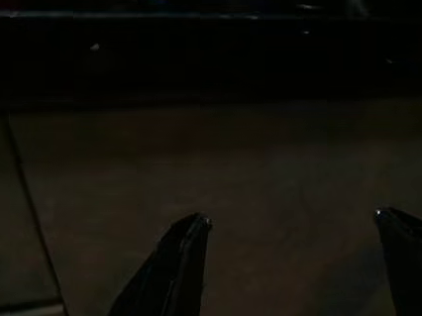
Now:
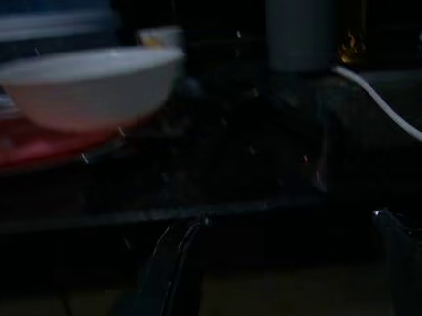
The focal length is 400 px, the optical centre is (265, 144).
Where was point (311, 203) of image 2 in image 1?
[290, 22]
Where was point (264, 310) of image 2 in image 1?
[221, 139]
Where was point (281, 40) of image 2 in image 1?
out of view
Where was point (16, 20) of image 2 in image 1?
out of view
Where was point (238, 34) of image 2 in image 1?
out of view
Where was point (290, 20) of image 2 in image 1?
out of view
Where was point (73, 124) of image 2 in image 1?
out of view
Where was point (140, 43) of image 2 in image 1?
out of view
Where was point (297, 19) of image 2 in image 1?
out of view
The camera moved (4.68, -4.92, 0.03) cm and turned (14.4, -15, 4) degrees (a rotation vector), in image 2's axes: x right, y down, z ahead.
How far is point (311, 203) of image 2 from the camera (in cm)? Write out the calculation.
In image 1: (290, 22)
Lens distortion: small
Corrected for the turn = (290, 22) rotated by (-14.4, 15, -4) degrees = (391, 118)
Disparity in y = 118 - 203 = -85 px
Pixels from centre = 118 - 144 = -26 px
Depth = (focal length * move down - pixels from centre * move ahead) / disparity = (400 * (-4.92) - (-26) * 0.03) / (-85) = (-1968 - (-0.78)) / (-85) = -1967.22 / (-85) = 23.1 cm
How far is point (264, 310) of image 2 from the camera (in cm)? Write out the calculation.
In image 1: (221, 139)
Lens distortion: small
Corrected for the turn = (221, 139) rotated by (-14.4, 15, -4) degrees = (331, 242)
Disparity in y = 242 - 310 = -68 px
Pixels from centre = 242 - 144 = 98 px
Depth = (focal length * move down - pixels from centre * move ahead) / disparity = (400 * (-4.92) - 98 * 0.03) / (-68) = (-1968 - 2.94) / (-68) = -1970.94 / (-68) = 29.0 cm
